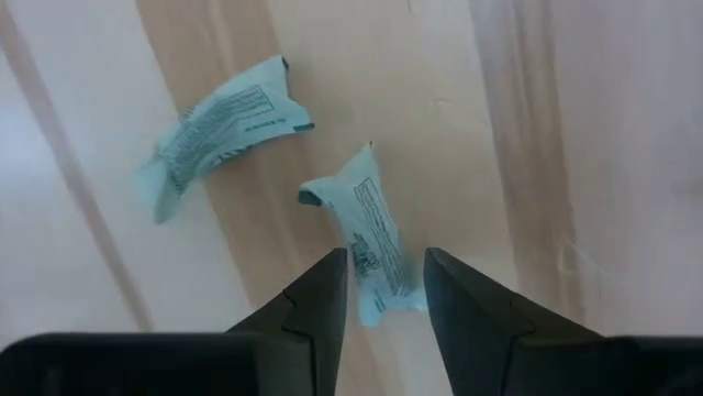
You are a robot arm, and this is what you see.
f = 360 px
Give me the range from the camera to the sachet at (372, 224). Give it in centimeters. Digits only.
10.8
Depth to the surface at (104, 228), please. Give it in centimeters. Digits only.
11.9
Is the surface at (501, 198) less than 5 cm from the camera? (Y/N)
N
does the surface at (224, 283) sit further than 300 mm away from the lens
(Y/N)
N
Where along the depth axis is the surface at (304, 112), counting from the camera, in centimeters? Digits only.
9.6
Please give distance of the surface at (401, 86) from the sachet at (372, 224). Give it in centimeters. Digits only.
4.1
